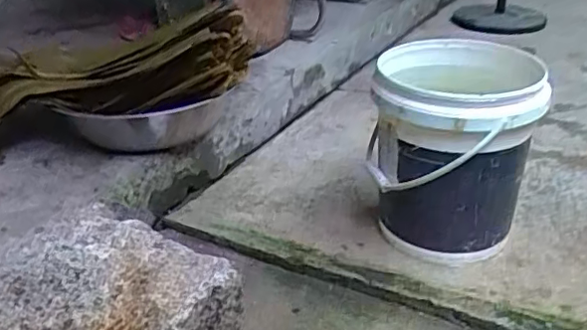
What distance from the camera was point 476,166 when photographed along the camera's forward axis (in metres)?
0.989

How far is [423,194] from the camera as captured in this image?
108.0 centimetres

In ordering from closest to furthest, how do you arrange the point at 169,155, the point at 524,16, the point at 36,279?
1. the point at 36,279
2. the point at 169,155
3. the point at 524,16

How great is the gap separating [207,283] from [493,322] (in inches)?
19.46

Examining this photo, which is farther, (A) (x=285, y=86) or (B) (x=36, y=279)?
(A) (x=285, y=86)

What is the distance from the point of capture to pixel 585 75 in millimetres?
1861

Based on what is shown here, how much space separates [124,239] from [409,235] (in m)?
0.586

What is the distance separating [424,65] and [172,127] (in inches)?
20.29

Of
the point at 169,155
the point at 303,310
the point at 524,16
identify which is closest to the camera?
the point at 303,310

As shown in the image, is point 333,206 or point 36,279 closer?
point 36,279

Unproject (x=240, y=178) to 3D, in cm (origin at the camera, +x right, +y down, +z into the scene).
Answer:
(-12.4, 3.1, 138.4)

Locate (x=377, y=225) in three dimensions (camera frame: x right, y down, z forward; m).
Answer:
(0.168, 0.120, 1.191)

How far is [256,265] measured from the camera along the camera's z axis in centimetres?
113.9

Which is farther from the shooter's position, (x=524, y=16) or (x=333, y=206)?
(x=524, y=16)

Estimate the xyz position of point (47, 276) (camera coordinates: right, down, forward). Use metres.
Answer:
(-0.309, 0.140, 0.747)

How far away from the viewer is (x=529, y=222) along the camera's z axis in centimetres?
120.7

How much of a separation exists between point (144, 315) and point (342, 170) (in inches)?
28.44

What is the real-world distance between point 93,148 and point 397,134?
60.7cm

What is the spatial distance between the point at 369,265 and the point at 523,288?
27.0cm

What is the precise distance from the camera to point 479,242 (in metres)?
1.079

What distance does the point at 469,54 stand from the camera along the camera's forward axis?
1184 mm

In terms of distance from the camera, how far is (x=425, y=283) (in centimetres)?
105.1

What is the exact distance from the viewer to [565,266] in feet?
3.564
